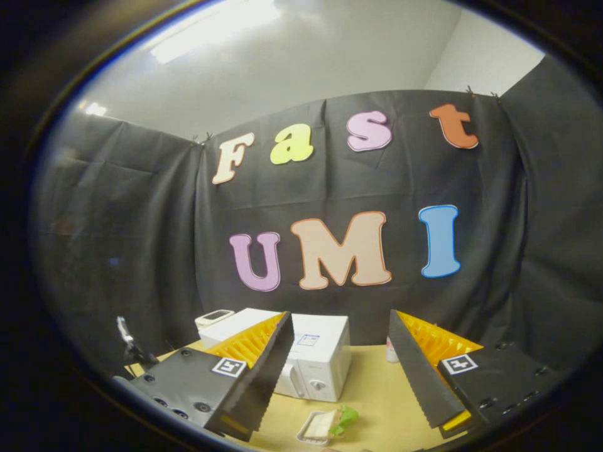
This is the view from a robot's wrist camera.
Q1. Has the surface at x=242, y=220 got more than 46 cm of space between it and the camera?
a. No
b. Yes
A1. b. Yes

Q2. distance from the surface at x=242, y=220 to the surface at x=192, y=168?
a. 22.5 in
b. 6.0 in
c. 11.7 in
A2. a. 22.5 in

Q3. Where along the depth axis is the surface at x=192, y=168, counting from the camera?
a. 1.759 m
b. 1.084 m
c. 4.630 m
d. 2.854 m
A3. b. 1.084 m

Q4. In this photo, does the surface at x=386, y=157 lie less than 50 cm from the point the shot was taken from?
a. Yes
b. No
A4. b. No

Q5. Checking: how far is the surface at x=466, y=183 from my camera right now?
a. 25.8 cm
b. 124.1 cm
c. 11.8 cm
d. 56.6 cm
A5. d. 56.6 cm

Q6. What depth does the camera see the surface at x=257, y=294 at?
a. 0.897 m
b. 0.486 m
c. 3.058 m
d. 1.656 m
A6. a. 0.897 m

